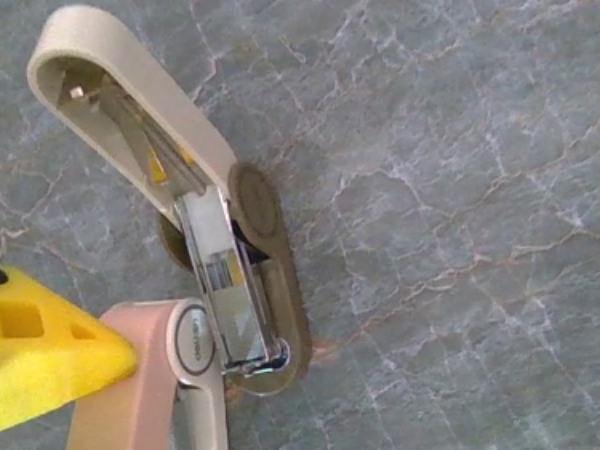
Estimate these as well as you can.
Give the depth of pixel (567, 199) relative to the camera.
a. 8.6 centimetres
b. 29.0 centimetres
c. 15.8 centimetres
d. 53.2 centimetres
c
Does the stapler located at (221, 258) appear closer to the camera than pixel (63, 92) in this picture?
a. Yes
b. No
b
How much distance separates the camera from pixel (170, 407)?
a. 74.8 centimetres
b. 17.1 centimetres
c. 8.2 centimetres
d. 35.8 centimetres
b
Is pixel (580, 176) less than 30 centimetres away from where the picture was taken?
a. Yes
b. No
a
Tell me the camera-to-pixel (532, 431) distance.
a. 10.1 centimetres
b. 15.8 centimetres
b
